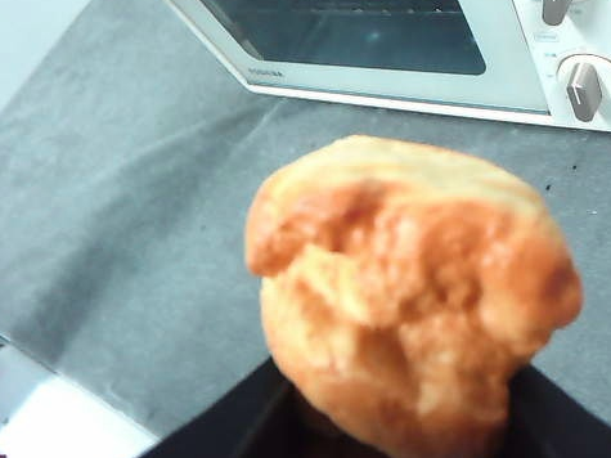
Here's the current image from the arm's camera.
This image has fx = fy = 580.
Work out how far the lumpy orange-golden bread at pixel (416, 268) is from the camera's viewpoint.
7.8 centimeters
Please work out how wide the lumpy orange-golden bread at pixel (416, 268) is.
4.7 centimeters
